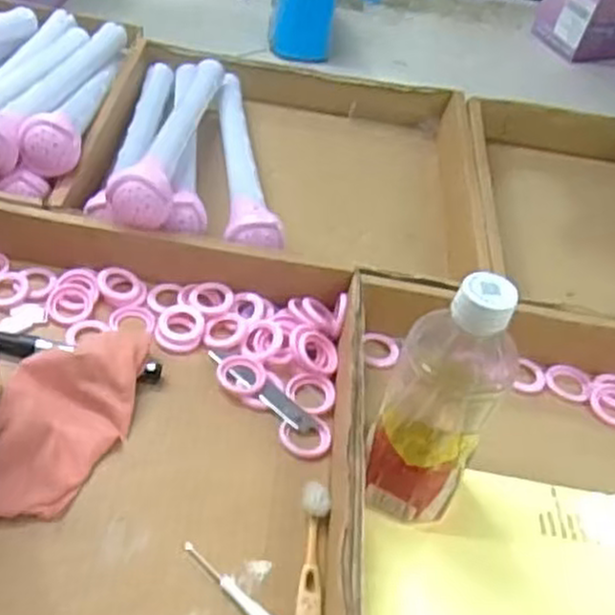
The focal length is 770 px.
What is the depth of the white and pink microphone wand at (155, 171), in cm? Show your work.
Edges: (201, 61), (136, 229)
Actual size ≈ 17.3 cm
Size in the image = √((201 − 136)² + (229 − 61)²) = 180 px
Distance = focal length × actual size ÷ size in the image = 770 × 17.3 ÷ 180 = 74.0 cm
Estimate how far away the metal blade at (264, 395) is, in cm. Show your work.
Edges: (216, 350), (313, 433)
Actual size ≈ 9.7 cm
Size in the image = √((313 − 216)² + (433 − 350)²) = 128 px
Distance = focal length × actual size ÷ size in the image = 770 × 9.7 ÷ 128 = 58.4 cm
